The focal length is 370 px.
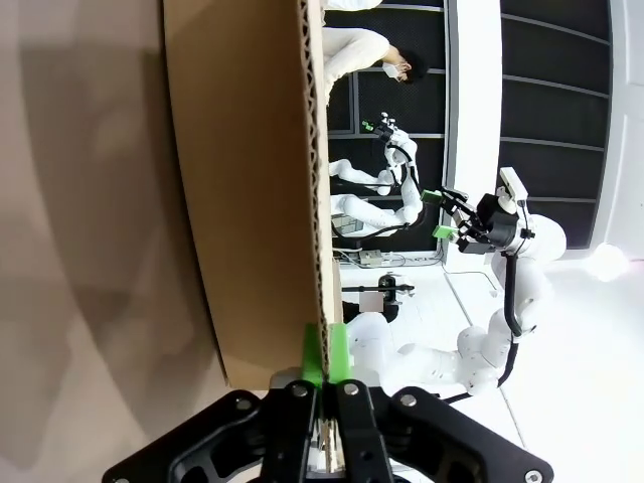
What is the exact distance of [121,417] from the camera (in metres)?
0.139

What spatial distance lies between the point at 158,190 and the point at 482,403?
354.1cm

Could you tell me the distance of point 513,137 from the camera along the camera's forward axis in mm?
4361

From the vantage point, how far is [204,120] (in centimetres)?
17.2

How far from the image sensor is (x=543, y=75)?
393.3cm

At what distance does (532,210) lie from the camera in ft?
15.924

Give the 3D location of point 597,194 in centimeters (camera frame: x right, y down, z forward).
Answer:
(446.2, -84.8, 468.4)

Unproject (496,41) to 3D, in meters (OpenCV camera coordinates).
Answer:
(2.156, -2.533, 3.642)

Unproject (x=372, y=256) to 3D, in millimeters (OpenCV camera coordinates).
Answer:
(768, 136, 5459)

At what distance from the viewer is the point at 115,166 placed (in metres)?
0.149

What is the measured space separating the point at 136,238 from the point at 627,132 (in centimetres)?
622.6

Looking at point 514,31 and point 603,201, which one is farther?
point 603,201

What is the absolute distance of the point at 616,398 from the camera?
2516 mm

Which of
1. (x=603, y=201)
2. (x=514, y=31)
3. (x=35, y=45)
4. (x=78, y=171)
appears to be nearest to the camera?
(x=35, y=45)

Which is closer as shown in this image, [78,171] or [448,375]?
[78,171]

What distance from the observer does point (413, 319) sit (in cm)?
433.6

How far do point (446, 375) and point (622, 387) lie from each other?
334.5 cm

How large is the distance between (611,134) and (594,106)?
596 millimetres

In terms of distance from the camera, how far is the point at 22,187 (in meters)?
0.090

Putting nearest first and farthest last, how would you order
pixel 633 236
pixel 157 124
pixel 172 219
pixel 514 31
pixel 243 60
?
pixel 243 60
pixel 157 124
pixel 172 219
pixel 514 31
pixel 633 236

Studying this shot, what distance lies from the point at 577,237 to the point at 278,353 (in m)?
6.459

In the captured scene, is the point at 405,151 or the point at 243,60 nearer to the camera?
the point at 243,60

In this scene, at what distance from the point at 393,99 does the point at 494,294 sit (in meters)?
2.891
